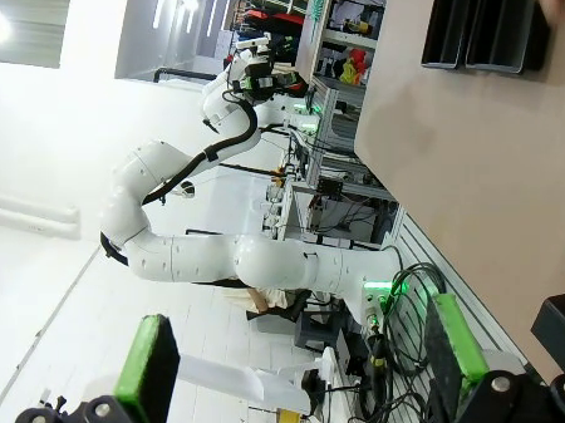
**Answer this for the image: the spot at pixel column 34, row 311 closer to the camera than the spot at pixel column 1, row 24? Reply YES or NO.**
NO

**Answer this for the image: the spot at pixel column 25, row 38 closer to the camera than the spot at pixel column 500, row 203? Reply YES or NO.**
NO

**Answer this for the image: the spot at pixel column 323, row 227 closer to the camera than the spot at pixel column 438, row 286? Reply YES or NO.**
NO

